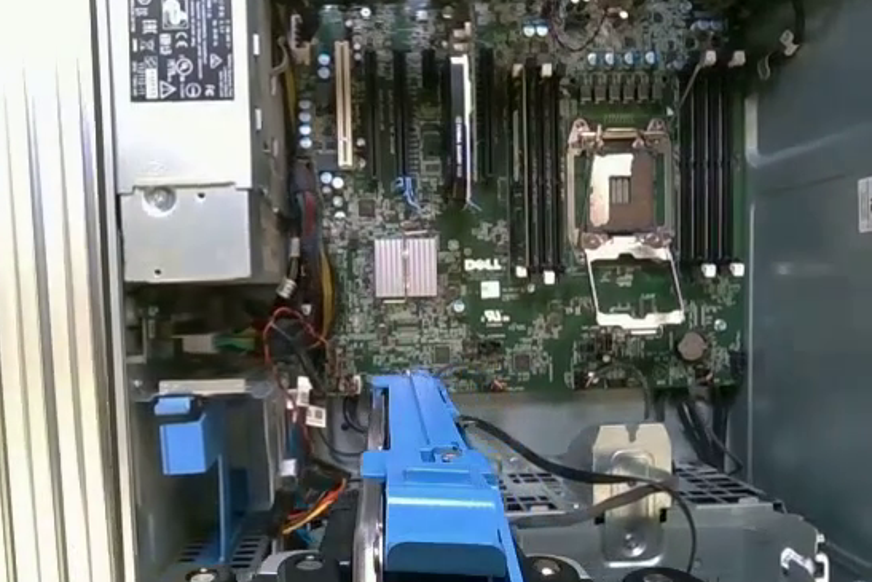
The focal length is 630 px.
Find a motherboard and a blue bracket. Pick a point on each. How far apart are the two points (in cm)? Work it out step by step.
Motherboard: at (520, 149), depth ≈ 45.0 cm
Blue bracket: at (453, 576), depth ≈ 10.0 cm
Offset in the image plane ≈ 19.7 cm
Depth offset = 45.0 - 10.0 = 35.0 cm
Distance = √(offset in the image plane² + depth offset²) = √(19.7² + 35.0²) = 40.2 cm
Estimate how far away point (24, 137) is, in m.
0.469
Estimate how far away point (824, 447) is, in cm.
38.4
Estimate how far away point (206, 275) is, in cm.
31.3
